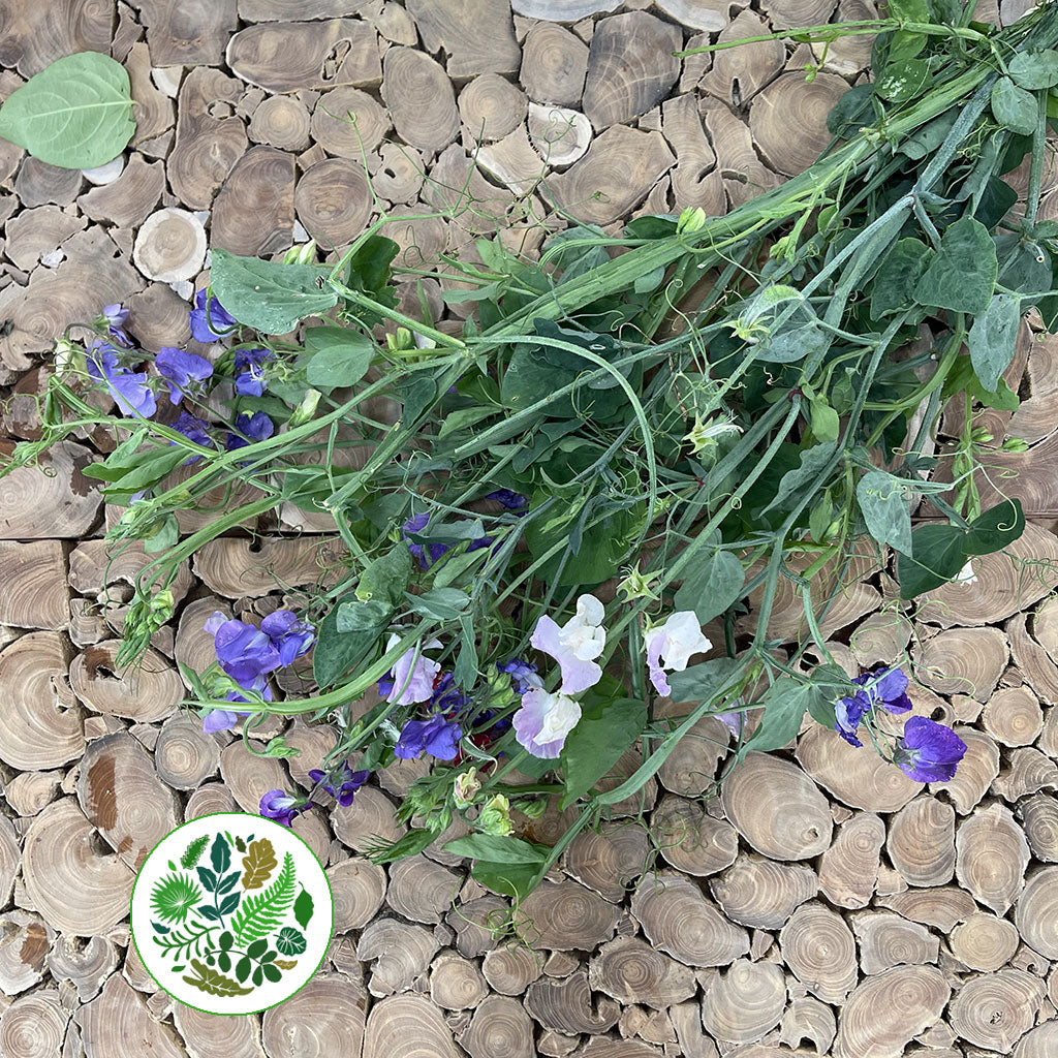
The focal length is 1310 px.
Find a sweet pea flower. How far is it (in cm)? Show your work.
Position in the image: (574, 645)
Edge pixels: (571, 693), (581, 596)
Span in the image = √((581 − 571)² + (693 − 596)²) = 98 px
True span ≈ 3.8 cm
Depth = focal length × true span ÷ span in the image = 1310 × 3.8 ÷ 98 = 50.8 cm
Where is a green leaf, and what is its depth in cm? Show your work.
Position in the image: (268, 291)
Edge pixels: (210, 277), (334, 307)
Span in the image = √((334 − 210)² + (307 − 277)²) = 128 px
True span ≈ 4.6 cm
Depth = focal length × true span ÷ span in the image = 1310 × 4.6 ÷ 128 = 47.1 cm
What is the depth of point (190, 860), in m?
0.592
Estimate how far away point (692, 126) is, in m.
0.577
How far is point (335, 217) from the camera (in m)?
0.584
